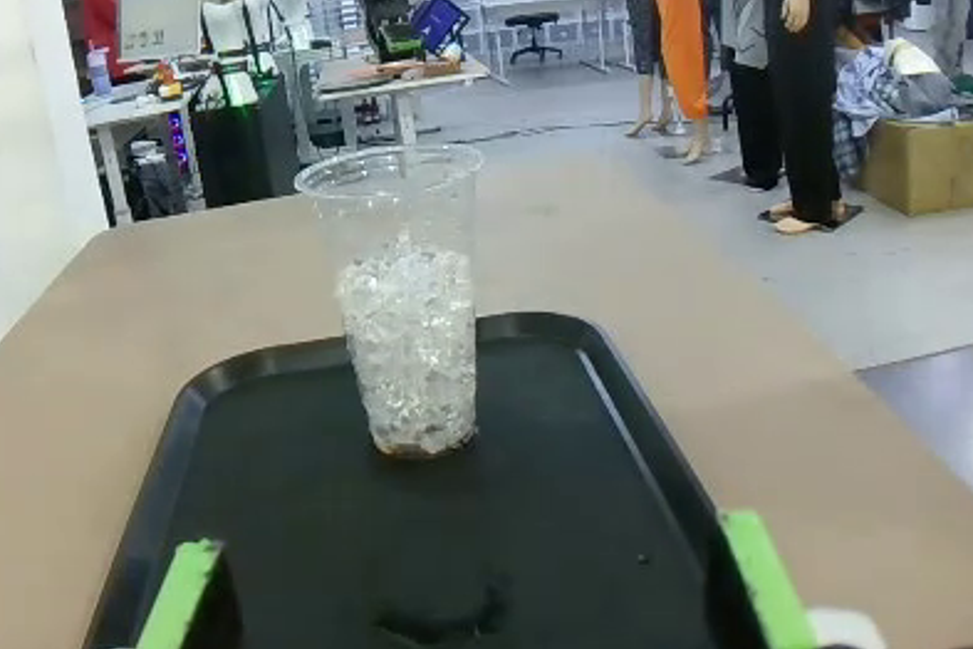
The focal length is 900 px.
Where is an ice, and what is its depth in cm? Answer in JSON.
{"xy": [404, 298], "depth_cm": 41.2}
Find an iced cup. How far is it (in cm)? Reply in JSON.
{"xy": [392, 206], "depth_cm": 39.7}
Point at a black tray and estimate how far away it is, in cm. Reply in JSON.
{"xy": [503, 590], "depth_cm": 33.2}
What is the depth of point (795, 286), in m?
2.678
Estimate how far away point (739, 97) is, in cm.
356.2
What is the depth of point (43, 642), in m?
0.343
